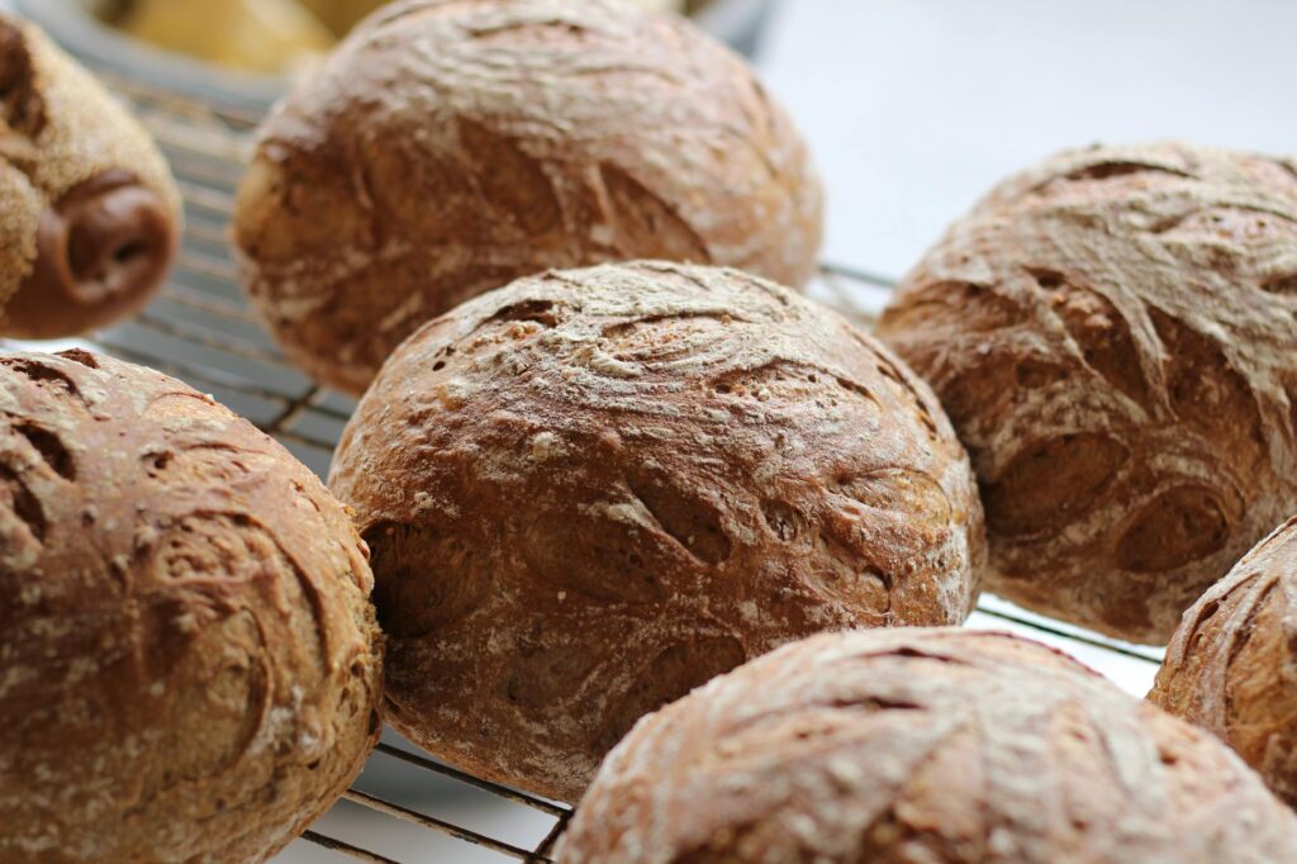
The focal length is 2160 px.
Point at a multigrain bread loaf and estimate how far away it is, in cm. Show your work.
Position in the image: (636, 506)
Edges: (376, 574), (948, 423)
Size in pixels = sqrt((948 - 376)**2 + (574 - 423)**2) = 592 px
Actual size ~ 11.0 cm
Distance from the camera = focal length * actual size / size in pixels = 2160 * 11.0 / 592 = 40.1 cm
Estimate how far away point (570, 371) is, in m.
0.408
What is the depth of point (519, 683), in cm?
39.9
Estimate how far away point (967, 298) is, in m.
0.470
